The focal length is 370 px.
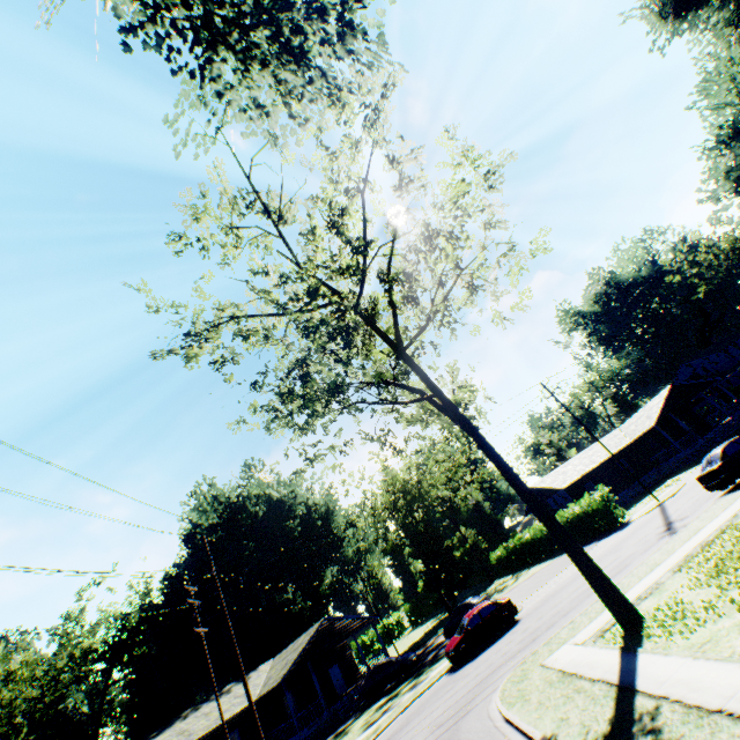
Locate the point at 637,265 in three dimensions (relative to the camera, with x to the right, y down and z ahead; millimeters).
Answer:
(54439, -21282, 75250)

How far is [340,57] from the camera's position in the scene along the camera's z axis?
632 inches

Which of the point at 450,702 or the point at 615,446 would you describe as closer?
the point at 450,702

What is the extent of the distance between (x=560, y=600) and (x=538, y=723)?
12106mm

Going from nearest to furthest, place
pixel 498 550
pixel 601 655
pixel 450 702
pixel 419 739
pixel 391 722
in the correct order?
pixel 601 655, pixel 419 739, pixel 450 702, pixel 391 722, pixel 498 550

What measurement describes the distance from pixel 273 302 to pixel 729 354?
78781 mm

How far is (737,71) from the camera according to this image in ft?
53.0

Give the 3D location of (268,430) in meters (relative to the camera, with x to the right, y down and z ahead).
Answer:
(-5.87, 3.52, 21.48)

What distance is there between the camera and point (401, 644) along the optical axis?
185 ft

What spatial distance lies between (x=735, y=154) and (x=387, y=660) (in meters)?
39.7

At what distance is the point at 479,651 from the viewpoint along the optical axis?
808 inches

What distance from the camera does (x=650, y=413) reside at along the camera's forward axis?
4022cm

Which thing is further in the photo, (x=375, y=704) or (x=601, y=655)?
(x=375, y=704)

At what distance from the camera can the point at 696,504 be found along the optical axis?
1953cm

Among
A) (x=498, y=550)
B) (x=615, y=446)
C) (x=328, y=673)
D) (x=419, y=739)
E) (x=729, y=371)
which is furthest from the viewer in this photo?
(x=729, y=371)

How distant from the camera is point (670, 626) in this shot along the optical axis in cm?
964

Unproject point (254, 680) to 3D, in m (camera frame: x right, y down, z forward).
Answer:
(-10.34, 27.90, 33.25)

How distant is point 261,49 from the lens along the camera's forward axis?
12.0m

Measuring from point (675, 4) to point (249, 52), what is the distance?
21765 millimetres

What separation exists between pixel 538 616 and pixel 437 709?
6.97 meters

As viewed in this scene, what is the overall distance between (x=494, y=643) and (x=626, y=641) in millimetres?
11912

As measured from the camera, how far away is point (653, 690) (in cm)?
745
